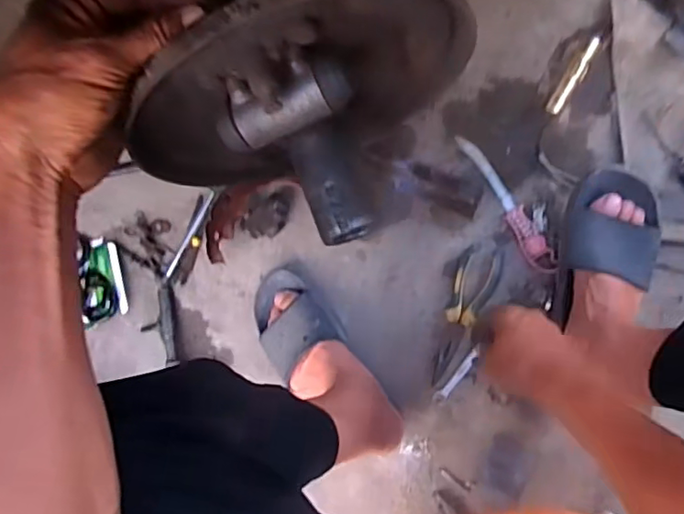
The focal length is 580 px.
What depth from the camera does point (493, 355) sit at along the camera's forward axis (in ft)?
1.883

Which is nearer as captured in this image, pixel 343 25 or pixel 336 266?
pixel 343 25

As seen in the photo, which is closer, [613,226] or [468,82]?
[613,226]

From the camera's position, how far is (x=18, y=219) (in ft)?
0.942

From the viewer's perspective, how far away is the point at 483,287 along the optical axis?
75.9 cm

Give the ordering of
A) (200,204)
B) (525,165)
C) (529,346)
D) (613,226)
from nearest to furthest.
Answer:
(529,346), (613,226), (525,165), (200,204)

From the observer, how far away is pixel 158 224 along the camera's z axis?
84.3cm

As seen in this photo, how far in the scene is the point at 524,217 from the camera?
75.0 centimetres

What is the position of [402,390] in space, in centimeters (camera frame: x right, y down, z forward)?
(8.3, 18.1, 78.1)

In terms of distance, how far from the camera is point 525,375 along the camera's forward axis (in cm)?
52.7

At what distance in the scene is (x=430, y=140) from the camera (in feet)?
2.565

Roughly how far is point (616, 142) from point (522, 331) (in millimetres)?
335

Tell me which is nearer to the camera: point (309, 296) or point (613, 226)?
point (613, 226)

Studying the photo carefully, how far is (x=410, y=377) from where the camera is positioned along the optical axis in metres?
0.779

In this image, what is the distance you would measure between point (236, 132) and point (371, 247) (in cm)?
49.1

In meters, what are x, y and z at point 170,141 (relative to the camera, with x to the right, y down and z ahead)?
(-0.113, -0.075, 0.378)

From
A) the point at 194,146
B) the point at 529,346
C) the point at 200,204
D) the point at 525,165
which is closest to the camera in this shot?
the point at 194,146

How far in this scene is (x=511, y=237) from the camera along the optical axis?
772 millimetres

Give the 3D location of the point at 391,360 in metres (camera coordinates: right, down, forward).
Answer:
(0.066, 0.140, 0.780)

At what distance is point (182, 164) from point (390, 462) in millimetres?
551

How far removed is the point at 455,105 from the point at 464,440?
0.449 metres

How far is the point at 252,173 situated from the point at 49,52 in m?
0.199

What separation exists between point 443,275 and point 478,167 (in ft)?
0.491
